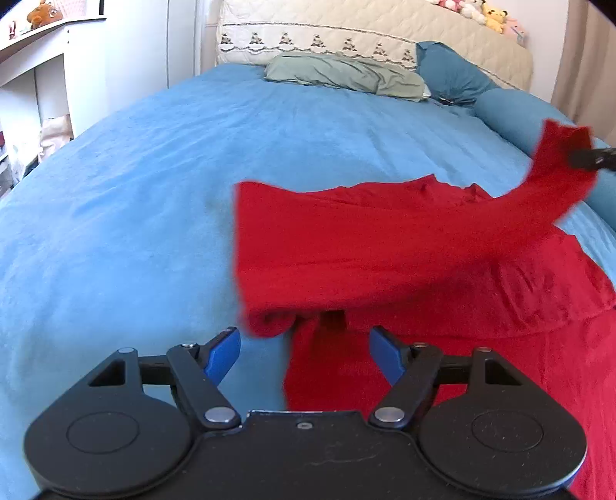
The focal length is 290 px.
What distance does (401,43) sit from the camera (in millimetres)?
1028

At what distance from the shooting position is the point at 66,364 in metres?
0.123

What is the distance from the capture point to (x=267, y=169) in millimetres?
315

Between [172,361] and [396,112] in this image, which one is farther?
[396,112]

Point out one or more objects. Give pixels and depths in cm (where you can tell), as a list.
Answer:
- sleeve [558,173]
- bed sheet [135,212]: 23.2 cm
- red garment [366,246]

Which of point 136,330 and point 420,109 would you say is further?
point 420,109

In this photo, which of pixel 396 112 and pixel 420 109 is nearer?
pixel 396 112

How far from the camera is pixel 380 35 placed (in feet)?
3.328

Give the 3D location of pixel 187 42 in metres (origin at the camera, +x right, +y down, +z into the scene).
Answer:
(-0.587, -1.139, 1.004)

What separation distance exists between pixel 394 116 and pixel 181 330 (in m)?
0.712

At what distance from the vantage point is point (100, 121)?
40.0cm

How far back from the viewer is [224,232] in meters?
0.225

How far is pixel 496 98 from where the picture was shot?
74.8 cm

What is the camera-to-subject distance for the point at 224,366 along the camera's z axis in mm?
110

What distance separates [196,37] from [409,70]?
112.8 cm

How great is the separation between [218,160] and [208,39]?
138.8 centimetres

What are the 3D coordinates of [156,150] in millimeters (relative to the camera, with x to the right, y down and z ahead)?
(-202, -163, 329)

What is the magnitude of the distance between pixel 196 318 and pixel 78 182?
26.4 centimetres
